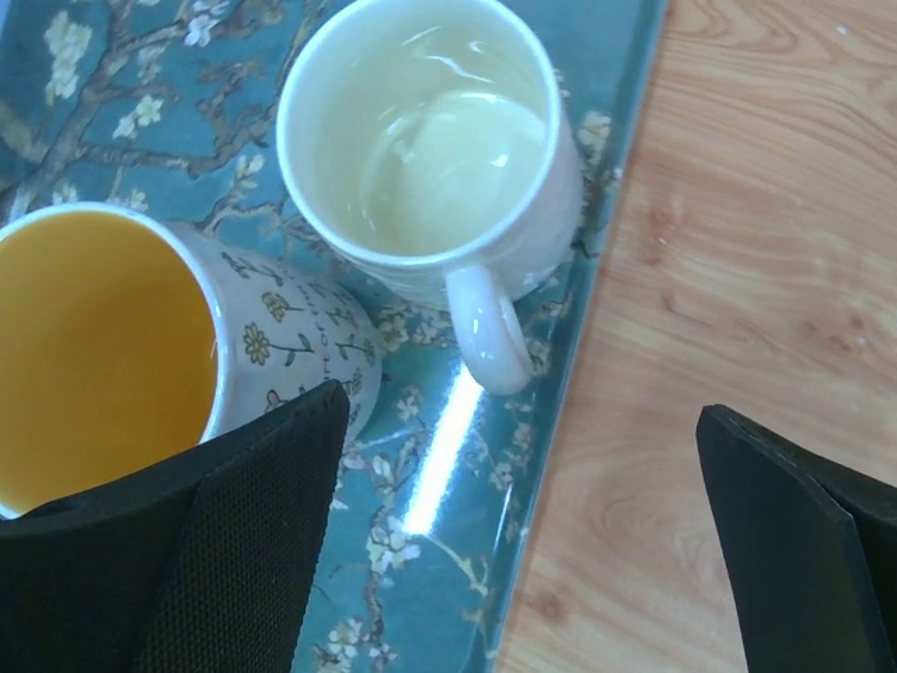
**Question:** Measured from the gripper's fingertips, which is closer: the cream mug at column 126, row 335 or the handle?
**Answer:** The handle

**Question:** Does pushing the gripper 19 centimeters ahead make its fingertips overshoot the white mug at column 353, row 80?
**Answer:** Yes

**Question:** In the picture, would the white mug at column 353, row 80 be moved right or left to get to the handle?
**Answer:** Right

